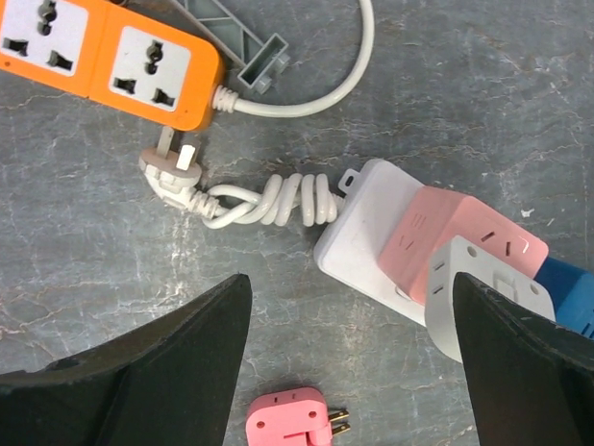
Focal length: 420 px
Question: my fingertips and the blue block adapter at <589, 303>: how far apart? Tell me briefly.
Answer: Around 155 mm, I'd say.

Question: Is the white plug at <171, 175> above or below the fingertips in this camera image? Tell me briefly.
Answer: The white plug at <171, 175> appears above the fingertips in the camera image.

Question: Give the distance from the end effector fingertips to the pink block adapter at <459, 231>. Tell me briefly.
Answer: roughly 77 mm

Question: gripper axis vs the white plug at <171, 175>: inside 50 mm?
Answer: no

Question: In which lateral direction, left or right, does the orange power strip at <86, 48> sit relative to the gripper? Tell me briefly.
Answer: Looks like left.

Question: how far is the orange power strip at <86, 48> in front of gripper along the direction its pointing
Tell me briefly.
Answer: Roughly 121 mm ahead of the tips.

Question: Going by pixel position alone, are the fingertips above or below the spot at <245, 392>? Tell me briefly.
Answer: In the picture, the fingertips are above the spot at <245, 392>.

